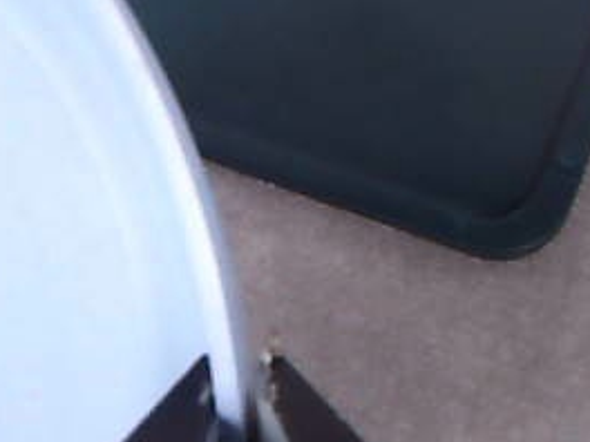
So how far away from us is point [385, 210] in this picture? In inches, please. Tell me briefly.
Point [385, 210] has a depth from the camera of 13.9 in.
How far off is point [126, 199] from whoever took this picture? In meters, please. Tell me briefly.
The z-distance from the camera to point [126, 199] is 0.140 m.
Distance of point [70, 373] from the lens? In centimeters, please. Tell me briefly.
Measured from the camera, point [70, 373] is 15.1 cm away.
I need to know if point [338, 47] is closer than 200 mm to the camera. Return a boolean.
false
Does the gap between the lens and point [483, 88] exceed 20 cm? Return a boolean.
true
